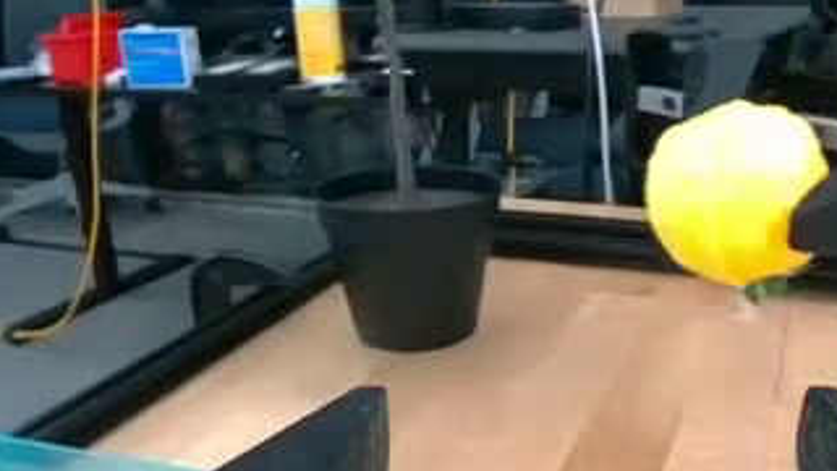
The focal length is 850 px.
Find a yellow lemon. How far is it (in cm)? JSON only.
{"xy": [738, 166], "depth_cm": 22.1}
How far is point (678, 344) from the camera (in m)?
0.553
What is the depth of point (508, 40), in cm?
106.9
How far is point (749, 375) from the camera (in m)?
0.507
